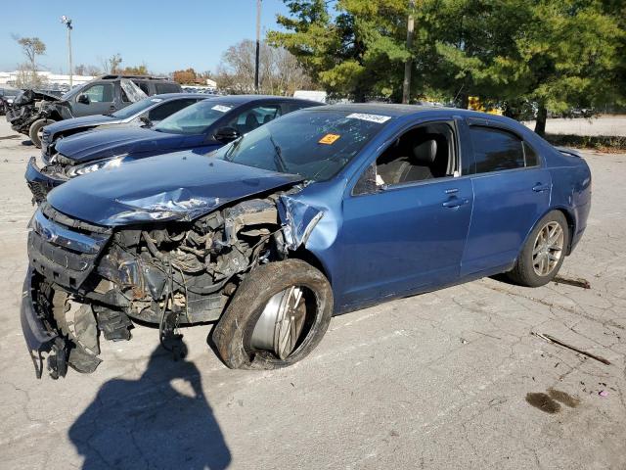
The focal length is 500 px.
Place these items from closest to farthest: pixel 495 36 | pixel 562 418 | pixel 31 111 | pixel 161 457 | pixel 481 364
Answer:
pixel 161 457, pixel 562 418, pixel 481 364, pixel 31 111, pixel 495 36

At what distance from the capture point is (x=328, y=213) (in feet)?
10.6

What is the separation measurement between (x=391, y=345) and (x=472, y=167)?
1.57 m

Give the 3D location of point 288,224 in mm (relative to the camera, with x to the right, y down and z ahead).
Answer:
(-157, -64, 3148)

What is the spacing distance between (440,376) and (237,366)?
51.9 inches

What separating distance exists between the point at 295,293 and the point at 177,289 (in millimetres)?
746

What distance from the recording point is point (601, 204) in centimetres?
928

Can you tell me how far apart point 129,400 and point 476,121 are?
132 inches

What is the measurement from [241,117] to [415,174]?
342 cm

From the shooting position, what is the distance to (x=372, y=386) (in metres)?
3.12

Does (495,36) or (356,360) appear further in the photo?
(495,36)

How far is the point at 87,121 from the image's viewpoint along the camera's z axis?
25.9 feet

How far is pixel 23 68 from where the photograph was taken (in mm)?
63656

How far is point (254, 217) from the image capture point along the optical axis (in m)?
3.18

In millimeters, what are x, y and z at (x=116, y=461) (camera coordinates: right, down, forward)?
(-935, 1080, 2391)

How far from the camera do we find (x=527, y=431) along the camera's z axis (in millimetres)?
2773

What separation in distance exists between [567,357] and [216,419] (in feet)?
8.20

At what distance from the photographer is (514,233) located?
438 cm

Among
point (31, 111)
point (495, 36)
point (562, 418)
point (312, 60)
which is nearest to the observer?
point (562, 418)

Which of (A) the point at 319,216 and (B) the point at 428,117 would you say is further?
(B) the point at 428,117

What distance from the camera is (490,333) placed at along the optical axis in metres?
3.91

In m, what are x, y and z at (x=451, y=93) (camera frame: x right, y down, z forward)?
(5.81, -5.93, 21.03)
